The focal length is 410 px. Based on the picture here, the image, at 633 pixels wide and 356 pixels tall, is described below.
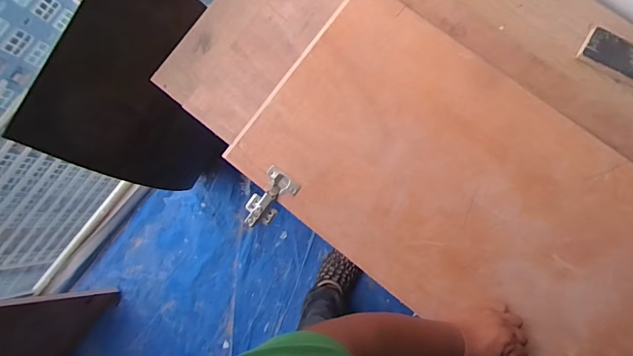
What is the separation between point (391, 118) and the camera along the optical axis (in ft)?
2.35

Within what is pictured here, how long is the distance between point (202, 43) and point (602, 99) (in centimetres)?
71.5

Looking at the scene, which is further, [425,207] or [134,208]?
[134,208]

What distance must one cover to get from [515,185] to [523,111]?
4.82 inches

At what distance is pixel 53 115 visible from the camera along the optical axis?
27.33 inches

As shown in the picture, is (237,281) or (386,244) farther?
(237,281)

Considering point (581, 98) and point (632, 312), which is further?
point (581, 98)

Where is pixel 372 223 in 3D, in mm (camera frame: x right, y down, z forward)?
(94, 76, 701)

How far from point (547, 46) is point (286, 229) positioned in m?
0.90

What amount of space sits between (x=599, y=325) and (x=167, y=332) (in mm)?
1245

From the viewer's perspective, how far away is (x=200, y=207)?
1.41 metres

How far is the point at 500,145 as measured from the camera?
68.2 cm

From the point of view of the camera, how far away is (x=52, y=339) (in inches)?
49.07

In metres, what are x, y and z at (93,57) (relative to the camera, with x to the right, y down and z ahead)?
(-0.385, -0.208, 0.710)

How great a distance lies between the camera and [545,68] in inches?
28.58

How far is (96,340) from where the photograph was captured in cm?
140.0

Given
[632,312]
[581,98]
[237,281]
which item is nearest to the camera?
[632,312]

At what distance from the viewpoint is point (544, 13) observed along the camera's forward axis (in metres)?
0.74

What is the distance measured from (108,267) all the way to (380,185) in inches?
45.62

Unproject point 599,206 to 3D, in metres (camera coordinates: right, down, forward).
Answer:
(0.449, 0.045, 0.665)

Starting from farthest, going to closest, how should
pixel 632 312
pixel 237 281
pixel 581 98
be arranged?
pixel 237 281
pixel 581 98
pixel 632 312

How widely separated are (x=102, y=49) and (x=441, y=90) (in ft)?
1.94

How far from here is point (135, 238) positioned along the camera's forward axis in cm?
142.6
